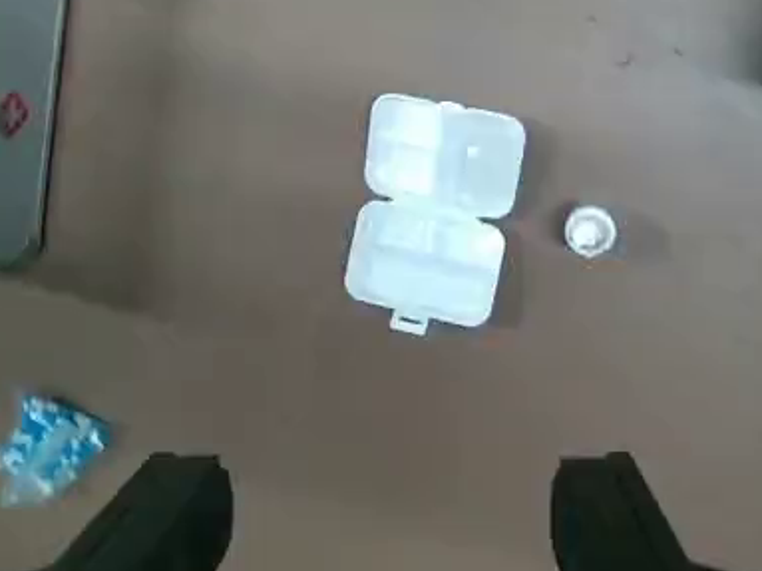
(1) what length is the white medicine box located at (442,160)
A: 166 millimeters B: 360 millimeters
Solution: A
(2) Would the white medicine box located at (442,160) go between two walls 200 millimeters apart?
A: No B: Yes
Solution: B
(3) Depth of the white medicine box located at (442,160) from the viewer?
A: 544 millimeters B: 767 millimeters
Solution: A
